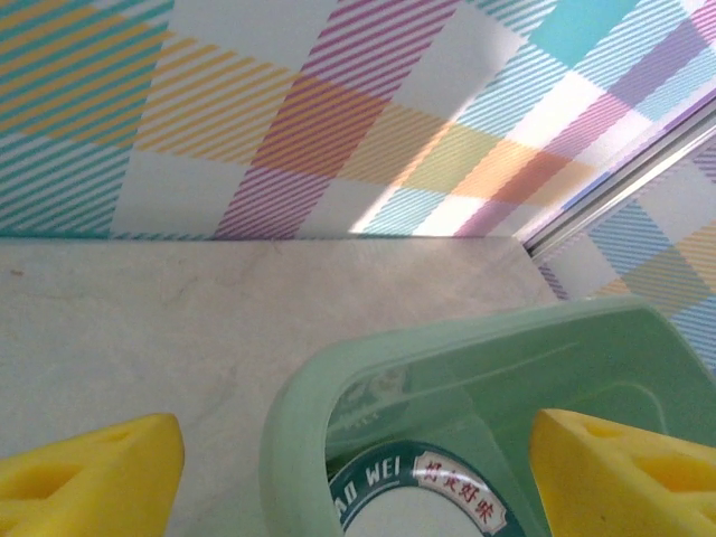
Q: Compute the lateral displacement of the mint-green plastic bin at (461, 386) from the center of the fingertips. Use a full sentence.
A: The lateral move that lines the hand up with the mint-green plastic bin at (461, 386) is 59 millimetres to the right.
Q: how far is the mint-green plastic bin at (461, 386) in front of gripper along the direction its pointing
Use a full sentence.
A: The approach-axis offset between the TCP and the mint-green plastic bin at (461, 386) is 117 millimetres.
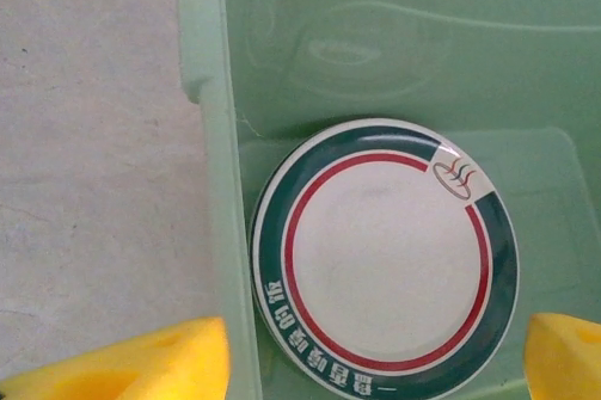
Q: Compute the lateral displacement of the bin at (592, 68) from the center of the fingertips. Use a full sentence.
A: The lateral move that lines the hand up with the bin at (592, 68) is 154 millimetres to the right.
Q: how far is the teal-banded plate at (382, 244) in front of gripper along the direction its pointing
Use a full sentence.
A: The approach-axis offset between the TCP and the teal-banded plate at (382, 244) is 181 millimetres.
